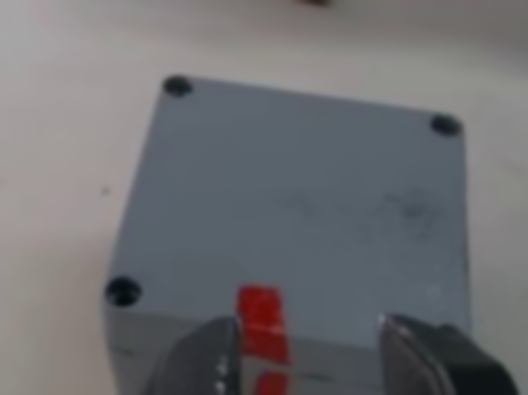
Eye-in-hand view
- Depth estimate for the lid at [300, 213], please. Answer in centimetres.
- 17.0 cm
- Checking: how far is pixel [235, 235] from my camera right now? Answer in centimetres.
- 16.5 cm
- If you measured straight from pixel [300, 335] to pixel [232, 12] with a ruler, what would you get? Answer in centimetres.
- 17.9 cm
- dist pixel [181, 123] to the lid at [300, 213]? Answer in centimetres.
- 3.8 cm
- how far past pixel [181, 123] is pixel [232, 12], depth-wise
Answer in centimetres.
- 11.4 cm
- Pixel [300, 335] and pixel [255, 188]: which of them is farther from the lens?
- pixel [255, 188]
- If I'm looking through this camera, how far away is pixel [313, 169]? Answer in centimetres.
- 17.9 cm
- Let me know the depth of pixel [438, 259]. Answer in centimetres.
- 16.6 cm
